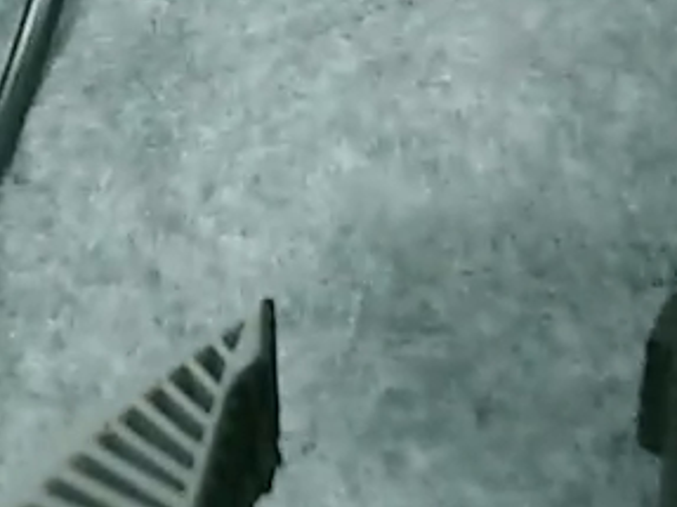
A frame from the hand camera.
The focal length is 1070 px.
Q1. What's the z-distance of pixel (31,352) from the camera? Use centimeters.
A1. 16.4 centimeters

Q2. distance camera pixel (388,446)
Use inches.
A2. 6.4 inches

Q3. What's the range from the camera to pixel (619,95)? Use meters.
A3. 0.158 meters

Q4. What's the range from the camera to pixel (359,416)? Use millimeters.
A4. 161 millimeters

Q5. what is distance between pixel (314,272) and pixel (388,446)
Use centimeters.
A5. 2.8 centimeters

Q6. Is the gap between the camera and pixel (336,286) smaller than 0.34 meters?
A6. yes

